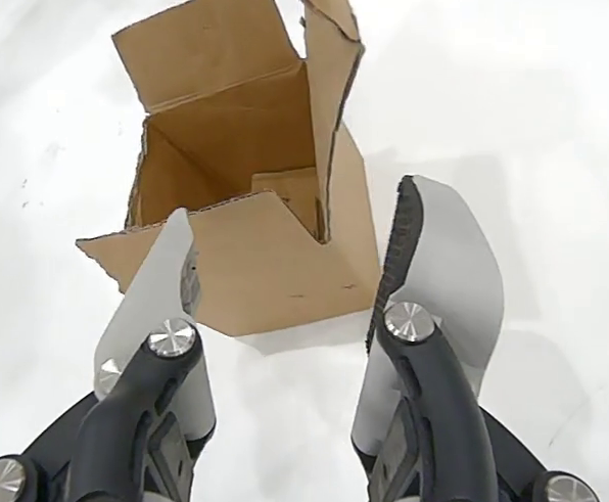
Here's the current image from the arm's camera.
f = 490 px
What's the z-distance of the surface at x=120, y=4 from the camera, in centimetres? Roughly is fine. About 40 cm.
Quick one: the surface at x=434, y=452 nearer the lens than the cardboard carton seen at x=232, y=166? Yes.
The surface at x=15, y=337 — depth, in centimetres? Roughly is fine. It's roughly 31 cm from the lens.
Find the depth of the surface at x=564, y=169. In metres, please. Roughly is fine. Depth: 0.21 m.
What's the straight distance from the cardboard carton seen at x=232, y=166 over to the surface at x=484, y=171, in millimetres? Straight line: 125 mm.
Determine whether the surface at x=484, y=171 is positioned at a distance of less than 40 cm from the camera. Yes.
